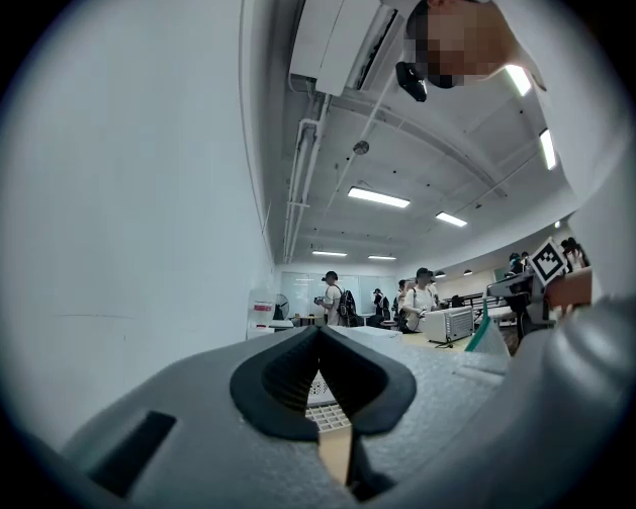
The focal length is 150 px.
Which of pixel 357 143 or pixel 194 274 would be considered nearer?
pixel 194 274

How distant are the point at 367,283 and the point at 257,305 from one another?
493.5 cm

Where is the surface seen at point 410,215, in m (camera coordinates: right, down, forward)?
(2.873, -1.223, 4.256)

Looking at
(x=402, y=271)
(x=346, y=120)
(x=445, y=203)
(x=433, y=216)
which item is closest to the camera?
(x=346, y=120)

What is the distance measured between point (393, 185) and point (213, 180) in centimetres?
368.7

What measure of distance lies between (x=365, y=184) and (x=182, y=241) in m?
3.568

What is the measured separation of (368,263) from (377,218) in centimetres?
211.9

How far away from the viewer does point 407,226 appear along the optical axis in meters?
4.840

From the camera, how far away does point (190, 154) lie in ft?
1.233

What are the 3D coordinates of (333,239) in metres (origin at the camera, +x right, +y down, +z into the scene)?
(0.596, -0.599, 5.938)

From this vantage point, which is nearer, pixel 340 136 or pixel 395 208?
pixel 340 136

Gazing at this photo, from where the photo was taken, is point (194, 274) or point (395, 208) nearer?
point (194, 274)

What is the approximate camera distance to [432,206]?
12.239 ft

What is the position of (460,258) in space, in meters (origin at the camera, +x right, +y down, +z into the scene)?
(4.784, 0.165, 4.026)

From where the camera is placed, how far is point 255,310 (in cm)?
159.7

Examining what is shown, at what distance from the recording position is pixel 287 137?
2.105 metres

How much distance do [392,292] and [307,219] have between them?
4.352 m

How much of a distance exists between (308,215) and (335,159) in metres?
2.112

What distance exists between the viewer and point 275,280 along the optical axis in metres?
5.382

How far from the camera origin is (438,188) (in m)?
3.026

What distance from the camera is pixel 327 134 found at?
213.3 centimetres

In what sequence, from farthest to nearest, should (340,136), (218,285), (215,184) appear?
(340,136), (218,285), (215,184)

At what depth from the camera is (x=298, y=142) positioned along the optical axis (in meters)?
1.454
